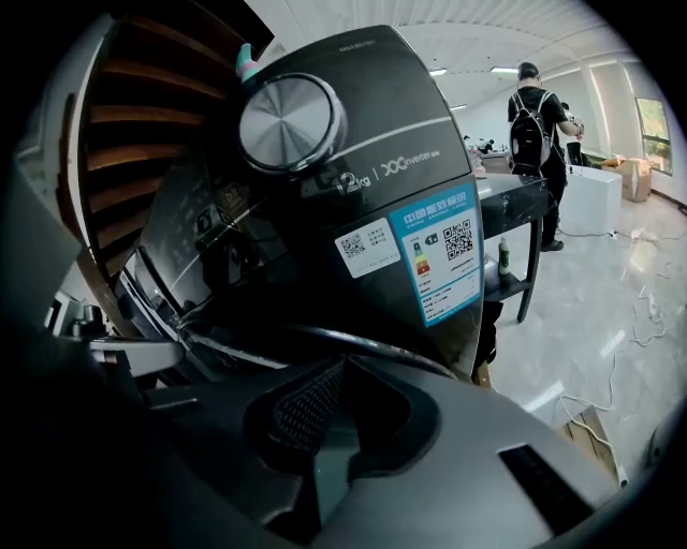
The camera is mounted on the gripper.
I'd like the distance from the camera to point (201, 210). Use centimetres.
About 10.4 centimetres.
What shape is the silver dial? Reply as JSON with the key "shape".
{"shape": "round"}
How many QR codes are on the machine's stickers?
There are two QR codes.
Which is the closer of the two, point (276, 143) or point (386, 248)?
Point (276, 143).
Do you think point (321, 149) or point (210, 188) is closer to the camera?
Point (321, 149).
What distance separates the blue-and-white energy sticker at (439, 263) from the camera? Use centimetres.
About 11.5 centimetres.
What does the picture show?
A fisheye view from a gripper shows a dark washing machine with stickers on it, in a bright room where a person wearing a backpack stands in the background.
